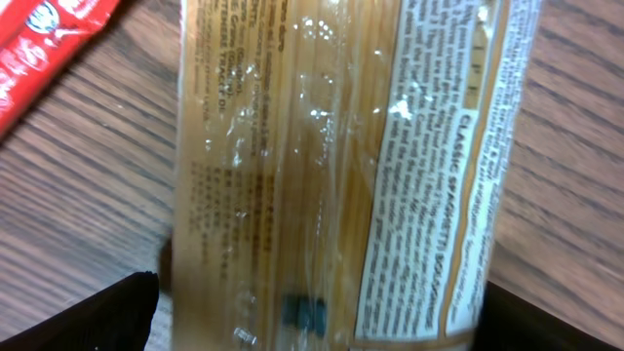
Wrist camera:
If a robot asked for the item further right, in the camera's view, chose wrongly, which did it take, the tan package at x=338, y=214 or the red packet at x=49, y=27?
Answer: the red packet
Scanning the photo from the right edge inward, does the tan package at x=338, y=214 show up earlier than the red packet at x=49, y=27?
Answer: yes
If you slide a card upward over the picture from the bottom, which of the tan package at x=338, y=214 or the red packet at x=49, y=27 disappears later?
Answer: the red packet
